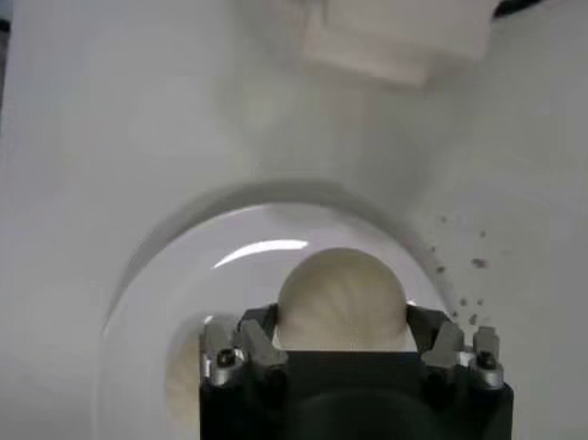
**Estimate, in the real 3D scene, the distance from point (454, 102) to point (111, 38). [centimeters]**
32.1 centimeters

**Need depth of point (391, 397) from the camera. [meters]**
0.135 meters

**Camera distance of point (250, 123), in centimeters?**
36.3 centimeters

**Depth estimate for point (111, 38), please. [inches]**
14.0 inches

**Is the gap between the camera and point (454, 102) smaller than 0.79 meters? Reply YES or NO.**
YES

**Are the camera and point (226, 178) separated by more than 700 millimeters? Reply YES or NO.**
NO

